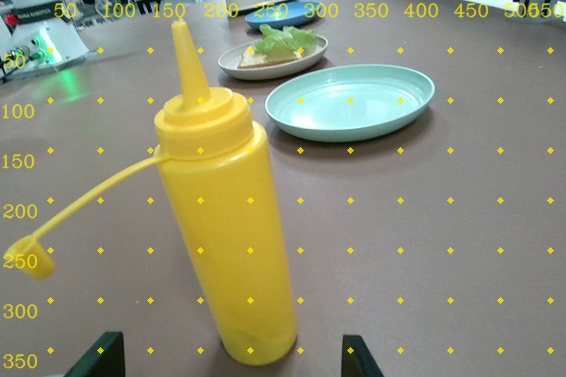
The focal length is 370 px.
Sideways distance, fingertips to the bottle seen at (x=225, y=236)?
0.4 cm to the left
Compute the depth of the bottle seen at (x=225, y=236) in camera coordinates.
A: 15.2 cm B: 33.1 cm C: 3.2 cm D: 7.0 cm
A
